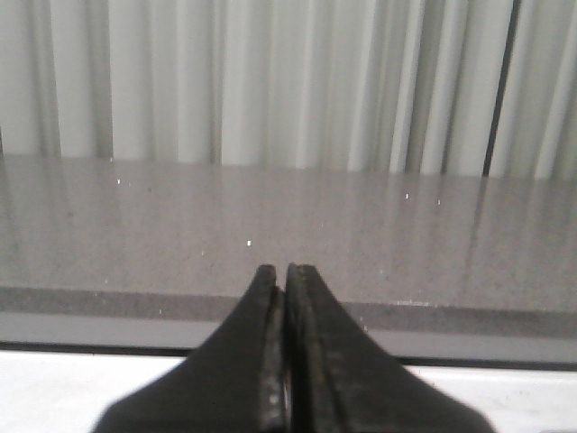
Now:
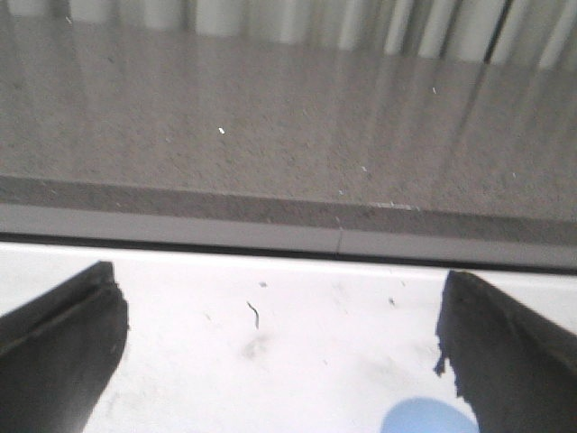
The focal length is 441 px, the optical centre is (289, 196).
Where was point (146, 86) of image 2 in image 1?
[181, 209]
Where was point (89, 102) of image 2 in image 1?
[132, 224]
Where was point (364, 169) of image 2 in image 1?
[381, 271]
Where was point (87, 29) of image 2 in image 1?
[127, 165]
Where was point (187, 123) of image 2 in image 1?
[219, 238]
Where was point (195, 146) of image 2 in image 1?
[226, 257]
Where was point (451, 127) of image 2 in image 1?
[459, 233]
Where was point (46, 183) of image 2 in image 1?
[97, 294]
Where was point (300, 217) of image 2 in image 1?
hidden
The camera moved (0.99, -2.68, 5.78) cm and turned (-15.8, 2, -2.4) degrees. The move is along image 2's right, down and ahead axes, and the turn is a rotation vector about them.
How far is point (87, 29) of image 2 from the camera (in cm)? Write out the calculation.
Match in image 1: (127, 165)
Lens distortion: small
Without the rotation = (127, 165) rotated by (15.8, -2, 2.4) degrees = (103, 28)
Parallax in x = 103 - 87 = 16 px
Pixels from centre = 103 - 289 = -186 px
Depth = (focal length × move right - pixels from centre × move ahead) / parallax = (441 × 0.99 - (-186) × 5.78) / 16 = (436.59 - (-1075.08)) / 16 = 1511.67 / 16 = 94.5 cm
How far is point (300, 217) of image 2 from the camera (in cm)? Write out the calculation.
Match in image 1: hidden, so can't triangulate
Depth ≈ 50.8 cm
